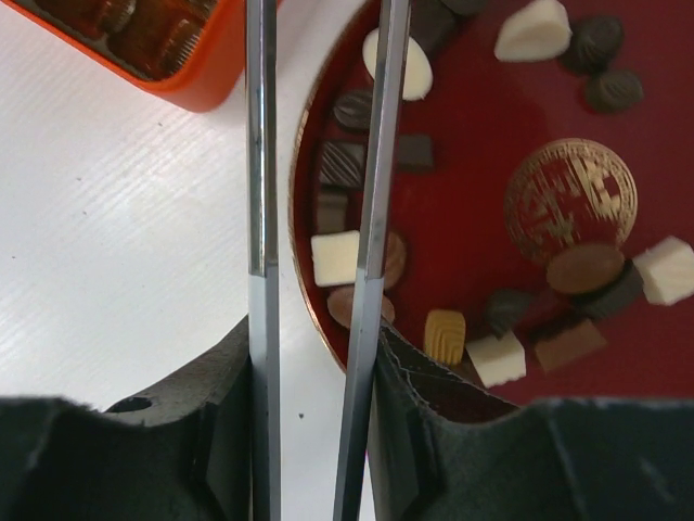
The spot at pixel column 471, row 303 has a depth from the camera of 27.1 cm.
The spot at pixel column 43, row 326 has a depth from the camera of 29.0 cm.
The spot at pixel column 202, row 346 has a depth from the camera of 28.7 cm.
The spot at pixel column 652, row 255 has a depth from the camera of 25.8 cm.
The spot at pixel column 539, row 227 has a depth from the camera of 26.4 cm.
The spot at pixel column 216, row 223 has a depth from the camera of 27.6 cm.
